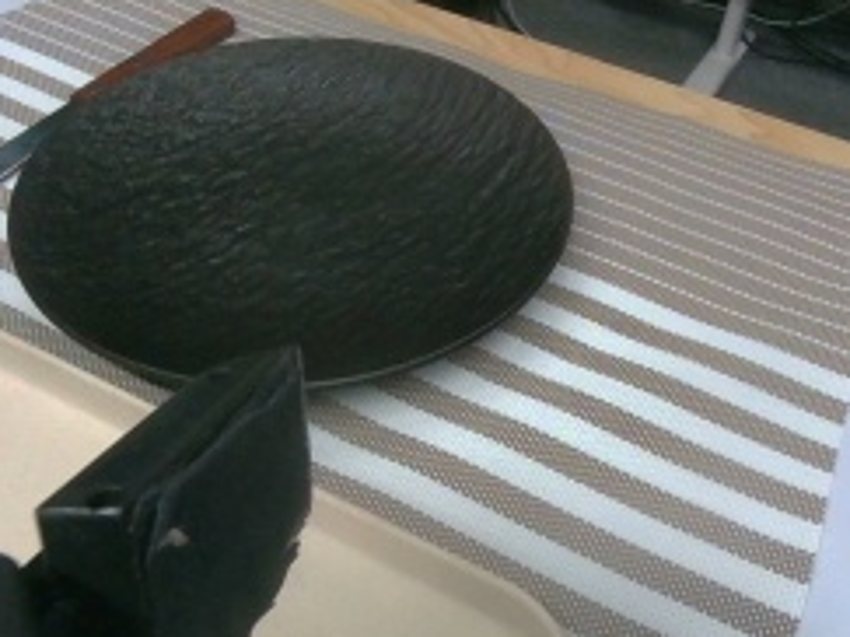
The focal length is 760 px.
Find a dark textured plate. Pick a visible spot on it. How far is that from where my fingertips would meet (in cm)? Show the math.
Where the fingertips would meet: at (601, 394), depth ≈ 11.2 cm
Dark textured plate: at (288, 194), depth ≈ 31.0 cm
Ahead = object depth − fingertip depth = 31.0 − 11.2 = 19.8 cm
Right of the fingertips ≈ -11.2 cm
Down from the fingertips ≈ -7.0 cm
Straight-line distance = √(ahead² + right² + down²) = √(19.8² + (-11.2)² + (-7.0)²) = 23.8 cm
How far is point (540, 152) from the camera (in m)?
0.324
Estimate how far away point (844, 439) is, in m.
0.271
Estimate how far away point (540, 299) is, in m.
0.299
